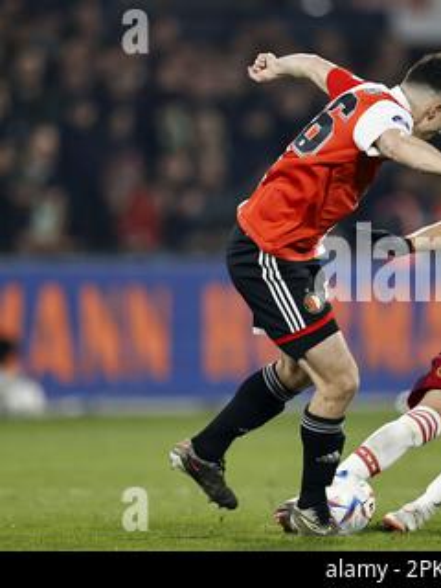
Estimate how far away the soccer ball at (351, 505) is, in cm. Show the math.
Endpoints: (350, 478), (350, 533)
Actual size ≈ 23.9 cm
Size in the image = 533 − 478 = 55 px
Focal length ≈ 3720 px
Depth = focal length × actual size / size in the image = 3720 × 23.9 / 55 = 1616.5 cm
